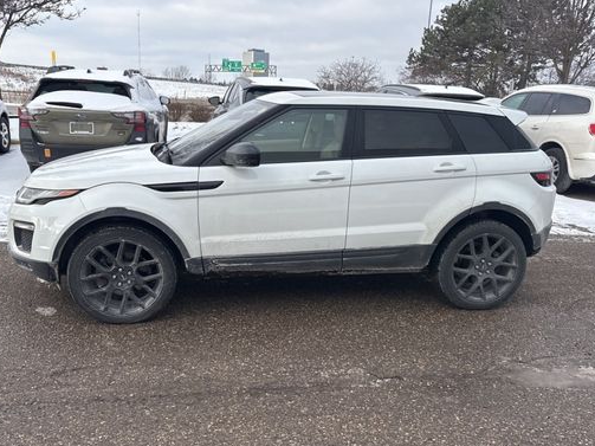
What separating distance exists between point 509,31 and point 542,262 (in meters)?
20.9

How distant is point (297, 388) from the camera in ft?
11.0

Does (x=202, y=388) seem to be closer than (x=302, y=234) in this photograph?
Yes

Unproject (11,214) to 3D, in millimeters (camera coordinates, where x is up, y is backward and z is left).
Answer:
(58, -4182, 2068)

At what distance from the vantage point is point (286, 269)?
431 centimetres

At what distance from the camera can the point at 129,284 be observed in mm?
4092

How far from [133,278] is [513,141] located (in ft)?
10.5

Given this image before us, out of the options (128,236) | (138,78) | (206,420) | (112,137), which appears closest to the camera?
(206,420)

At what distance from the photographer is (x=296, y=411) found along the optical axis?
10.3ft

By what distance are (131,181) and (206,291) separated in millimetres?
1261

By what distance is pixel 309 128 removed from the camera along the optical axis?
4.31m

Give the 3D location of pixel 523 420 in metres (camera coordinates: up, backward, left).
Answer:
(-1.09, -3.10, -1.24)

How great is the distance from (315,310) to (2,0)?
34.8 ft

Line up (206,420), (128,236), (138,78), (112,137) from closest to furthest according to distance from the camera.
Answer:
(206,420)
(128,236)
(112,137)
(138,78)

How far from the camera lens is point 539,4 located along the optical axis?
18.2 meters

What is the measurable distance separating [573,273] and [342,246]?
2.85 meters

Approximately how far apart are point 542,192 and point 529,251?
51 cm

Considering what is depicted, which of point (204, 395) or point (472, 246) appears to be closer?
point (204, 395)

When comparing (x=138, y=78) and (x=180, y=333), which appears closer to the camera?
(x=180, y=333)

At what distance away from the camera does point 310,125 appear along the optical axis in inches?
170

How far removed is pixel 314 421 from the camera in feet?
9.94

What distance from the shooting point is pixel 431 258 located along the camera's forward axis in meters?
4.61

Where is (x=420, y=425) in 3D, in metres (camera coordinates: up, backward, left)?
(-1.08, -3.02, -0.66)
